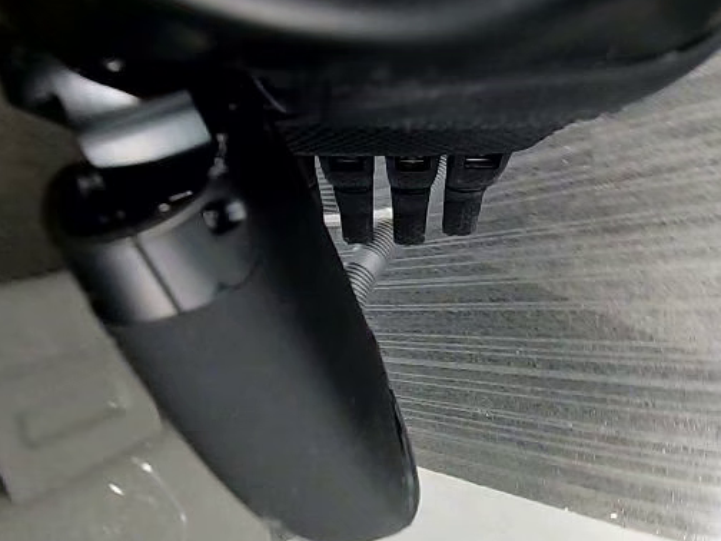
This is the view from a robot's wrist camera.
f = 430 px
For this image, is pixel (645,199) less than 30 centimetres away from the camera?
Answer:
nope
Say how far pixel (673,108) is from pixel (524,437). No need to be exact. Say it as you would aloud.
Answer:
fifty-five centimetres
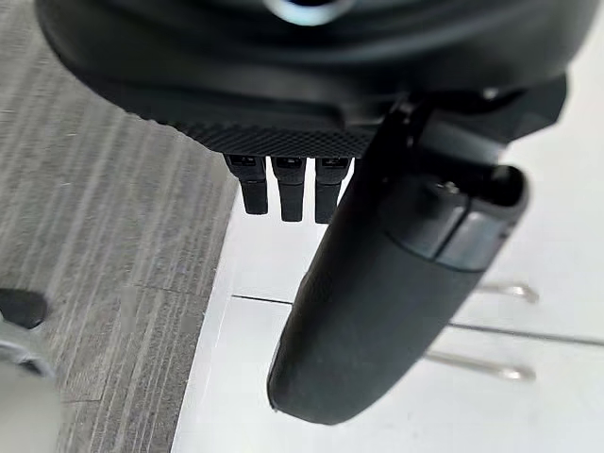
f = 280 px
For this image, is pixel (584,233) less than 38 centimetres away from the camera?
Answer:
yep
Say how far pixel (209,109) is from pixel (584,233). No need to be exact. Say it as you would aloud.
Answer:
twenty-seven centimetres
